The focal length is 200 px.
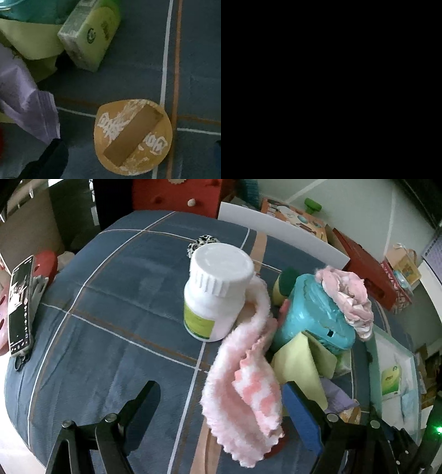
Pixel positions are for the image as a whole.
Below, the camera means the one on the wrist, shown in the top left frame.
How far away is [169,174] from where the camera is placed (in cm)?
12.6

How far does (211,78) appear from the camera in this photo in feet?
0.490

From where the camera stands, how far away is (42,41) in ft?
0.459

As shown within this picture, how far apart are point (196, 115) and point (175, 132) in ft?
0.066

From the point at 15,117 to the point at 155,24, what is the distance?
14.4 cm

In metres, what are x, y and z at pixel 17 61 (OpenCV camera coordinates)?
(-0.065, -0.018, 0.129)

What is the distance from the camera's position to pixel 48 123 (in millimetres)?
127

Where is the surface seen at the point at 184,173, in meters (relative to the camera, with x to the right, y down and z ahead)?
(0.050, 0.058, 0.124)

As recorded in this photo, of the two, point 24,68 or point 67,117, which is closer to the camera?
point 24,68

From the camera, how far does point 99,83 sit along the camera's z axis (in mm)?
165

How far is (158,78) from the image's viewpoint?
15.8 cm

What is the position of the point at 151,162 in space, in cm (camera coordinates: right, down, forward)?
(2.5, 4.6, 11.8)

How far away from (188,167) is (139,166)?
3.7cm

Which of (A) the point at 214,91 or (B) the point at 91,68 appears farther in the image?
(B) the point at 91,68

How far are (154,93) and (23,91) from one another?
0.308 feet

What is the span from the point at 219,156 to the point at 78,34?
4.51 inches

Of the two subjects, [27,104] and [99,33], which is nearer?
[27,104]

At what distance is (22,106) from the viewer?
4.67 inches

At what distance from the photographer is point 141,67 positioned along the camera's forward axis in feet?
0.539

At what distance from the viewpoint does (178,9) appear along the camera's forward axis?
0.186 metres

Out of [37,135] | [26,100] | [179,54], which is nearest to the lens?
[26,100]

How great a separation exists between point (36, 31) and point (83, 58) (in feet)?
0.138

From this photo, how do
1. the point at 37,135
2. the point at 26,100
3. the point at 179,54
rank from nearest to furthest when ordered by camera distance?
the point at 26,100 → the point at 37,135 → the point at 179,54
